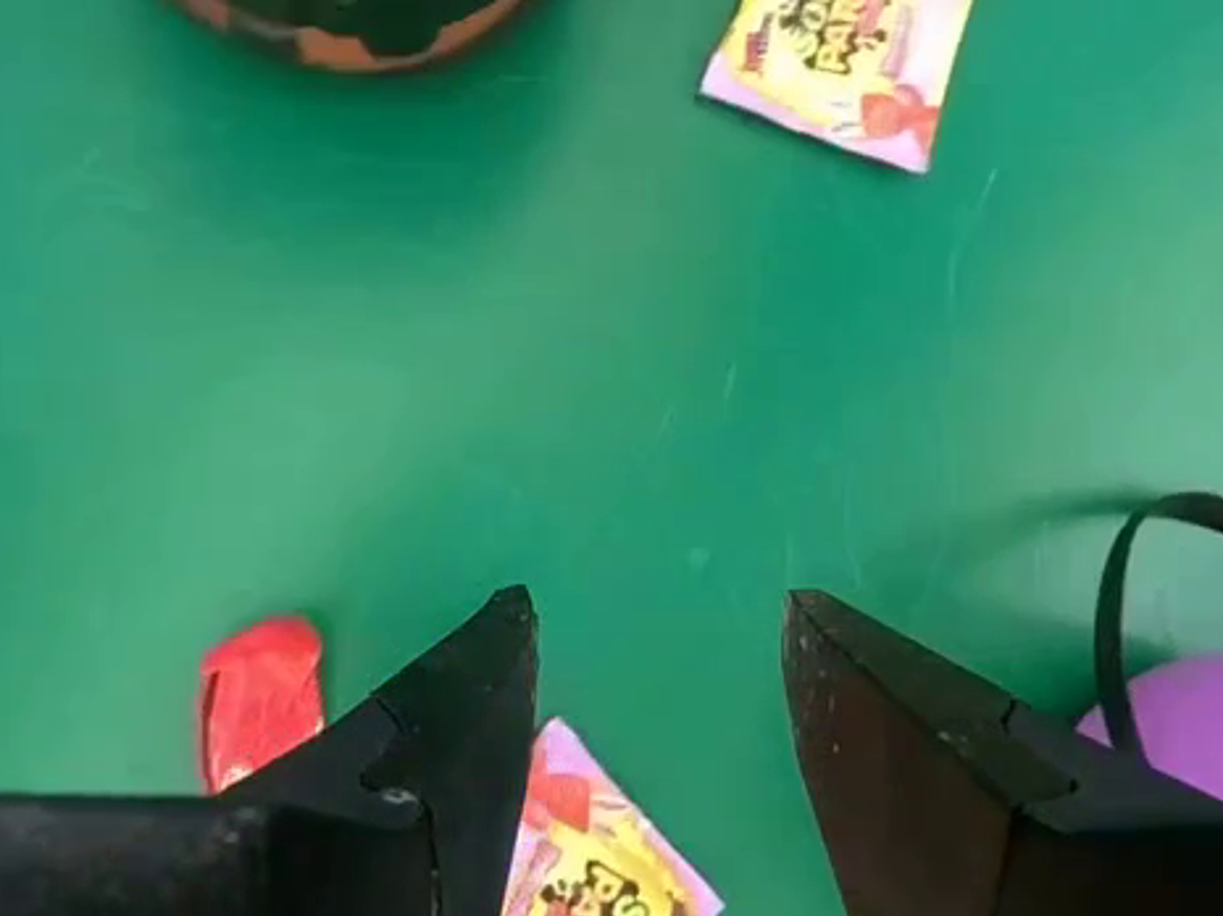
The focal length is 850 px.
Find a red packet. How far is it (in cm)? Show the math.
Location: (264, 701)
Edge pixels: (200, 706), (321, 701)
Apparent size = sqrt((321 - 200)^2 + (706 - 701)^2) = 121 px
Physical size ≈ 3.1 cm
Depth = focal length * physical size / apparent size = 850 * 3.1 / 121 = 21.8 cm
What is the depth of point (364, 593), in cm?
24.5
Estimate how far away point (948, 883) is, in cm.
6.6
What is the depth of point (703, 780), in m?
0.262
